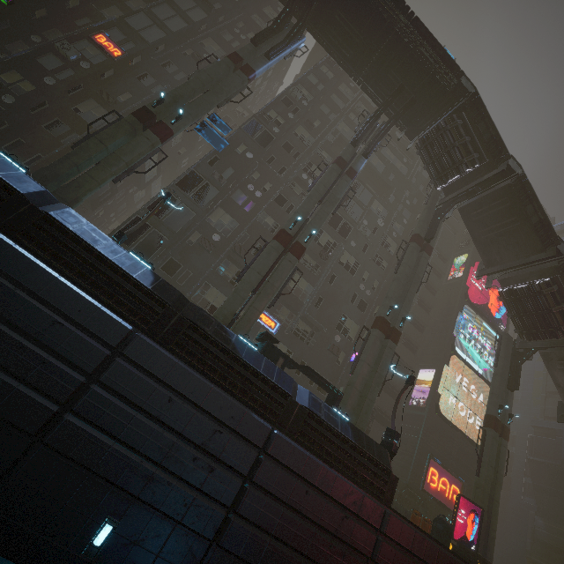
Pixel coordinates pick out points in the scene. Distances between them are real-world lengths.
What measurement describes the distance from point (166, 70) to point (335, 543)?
1385 inches

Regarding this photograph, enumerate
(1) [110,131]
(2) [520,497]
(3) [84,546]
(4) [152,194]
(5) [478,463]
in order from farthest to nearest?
(2) [520,497]
(4) [152,194]
(5) [478,463]
(1) [110,131]
(3) [84,546]

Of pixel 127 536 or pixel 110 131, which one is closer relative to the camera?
pixel 127 536

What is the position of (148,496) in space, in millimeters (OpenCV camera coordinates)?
(-3906, 6278, 8250)

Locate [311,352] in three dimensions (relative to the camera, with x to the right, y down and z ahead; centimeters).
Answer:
(256, 615, 2444)

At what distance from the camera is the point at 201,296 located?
71.5 ft

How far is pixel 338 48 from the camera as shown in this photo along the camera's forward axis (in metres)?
23.0

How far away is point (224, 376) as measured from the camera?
35.4ft

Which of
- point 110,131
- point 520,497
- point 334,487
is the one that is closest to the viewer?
point 334,487

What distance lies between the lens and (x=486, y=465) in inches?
803

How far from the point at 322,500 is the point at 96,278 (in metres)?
11.3

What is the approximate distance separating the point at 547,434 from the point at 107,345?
198 ft

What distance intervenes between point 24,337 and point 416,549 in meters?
16.2

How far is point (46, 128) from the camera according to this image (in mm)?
20359

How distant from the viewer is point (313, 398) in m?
12.4

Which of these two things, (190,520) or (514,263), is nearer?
(190,520)

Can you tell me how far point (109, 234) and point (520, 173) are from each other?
99.7ft

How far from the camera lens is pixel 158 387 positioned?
9.11 metres

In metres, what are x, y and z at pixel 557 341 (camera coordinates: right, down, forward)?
(22.02, 4.76, 22.55)

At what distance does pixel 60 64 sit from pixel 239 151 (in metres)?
13.8

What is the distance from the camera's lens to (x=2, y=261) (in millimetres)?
8234

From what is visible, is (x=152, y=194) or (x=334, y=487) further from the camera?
(x=152, y=194)

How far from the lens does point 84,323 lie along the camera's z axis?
869cm
